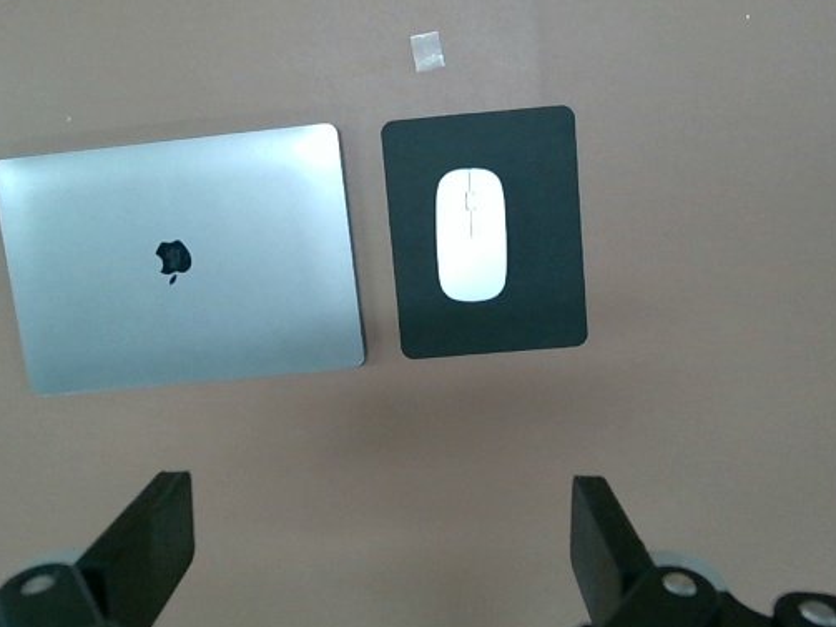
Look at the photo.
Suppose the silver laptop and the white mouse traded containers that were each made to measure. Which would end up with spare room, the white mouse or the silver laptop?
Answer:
the white mouse
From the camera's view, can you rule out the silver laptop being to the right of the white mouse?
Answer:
yes
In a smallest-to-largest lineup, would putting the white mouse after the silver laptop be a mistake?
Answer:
yes
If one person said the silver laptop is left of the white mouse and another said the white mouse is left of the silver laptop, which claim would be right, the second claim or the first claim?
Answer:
the first claim
